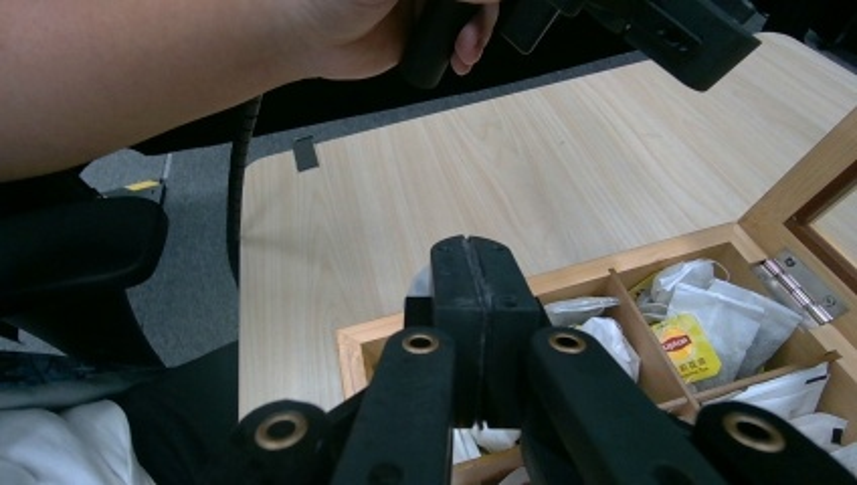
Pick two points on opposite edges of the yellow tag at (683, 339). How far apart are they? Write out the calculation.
Physical span ≈ 3.3 cm
Edge pixels: (671, 317), (707, 380)
Span in pixels = √((707 - 671)² + (380 - 317)²) = 73 px
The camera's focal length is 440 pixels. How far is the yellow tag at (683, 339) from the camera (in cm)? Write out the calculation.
Distance = focal length × physical span / span in pixels = 440 × 3.3 / 73 = 19.9 cm
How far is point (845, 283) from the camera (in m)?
0.200
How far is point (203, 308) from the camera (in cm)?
108.6
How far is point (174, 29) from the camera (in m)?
0.199
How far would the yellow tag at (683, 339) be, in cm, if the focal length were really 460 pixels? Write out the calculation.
Distance = focal length × physical span / span in pixels = 460 × 3.3 / 73 = 20.8 cm
